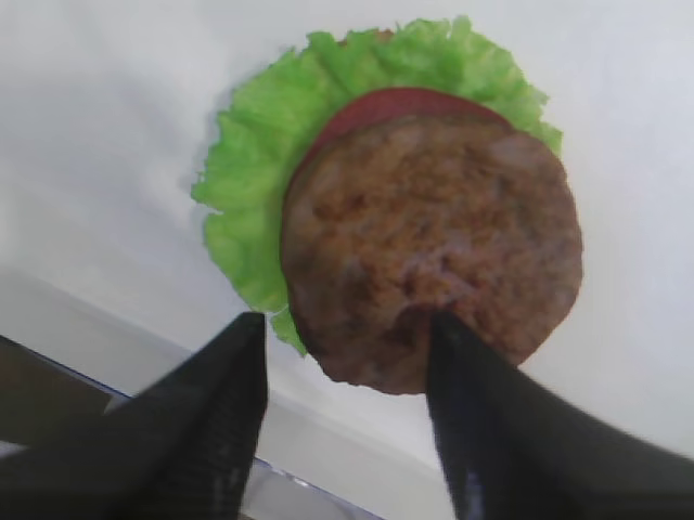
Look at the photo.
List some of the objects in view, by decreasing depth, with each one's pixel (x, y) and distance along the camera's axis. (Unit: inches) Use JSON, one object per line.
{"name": "green lettuce leaf", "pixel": [272, 119], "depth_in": 6.6}
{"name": "red tomato slice", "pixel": [388, 104], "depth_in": 6.2}
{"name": "brown burger patty", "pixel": [395, 223], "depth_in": 6.0}

